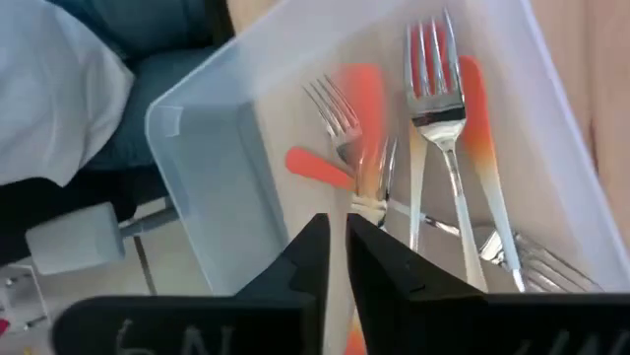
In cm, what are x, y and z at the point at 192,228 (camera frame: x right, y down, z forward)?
(-7.3, 3.2, 19.7)

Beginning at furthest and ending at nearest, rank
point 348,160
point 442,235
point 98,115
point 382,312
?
point 98,115, point 348,160, point 442,235, point 382,312

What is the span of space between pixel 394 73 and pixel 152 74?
34.3 centimetres

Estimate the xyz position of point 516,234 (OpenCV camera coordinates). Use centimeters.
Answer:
(10.3, 2.9, 16.1)

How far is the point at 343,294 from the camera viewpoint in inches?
8.73

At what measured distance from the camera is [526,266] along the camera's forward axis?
161 mm

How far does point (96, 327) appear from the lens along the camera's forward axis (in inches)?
1.30

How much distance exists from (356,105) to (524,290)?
132 mm

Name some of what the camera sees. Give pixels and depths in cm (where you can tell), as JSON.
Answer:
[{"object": "blurred red-handled fork", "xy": [366, 128], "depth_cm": 18.8}, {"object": "clear tray", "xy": [212, 148]}]

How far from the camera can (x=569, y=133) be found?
0.479 feet

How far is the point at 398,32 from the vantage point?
0.564 feet

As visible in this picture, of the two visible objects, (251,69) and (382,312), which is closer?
(382,312)

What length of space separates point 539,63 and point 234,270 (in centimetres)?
20.2

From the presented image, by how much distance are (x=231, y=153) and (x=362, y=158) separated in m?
0.096

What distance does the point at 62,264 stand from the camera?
0.387 m

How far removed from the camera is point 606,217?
0.475ft

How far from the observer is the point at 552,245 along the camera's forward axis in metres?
0.156
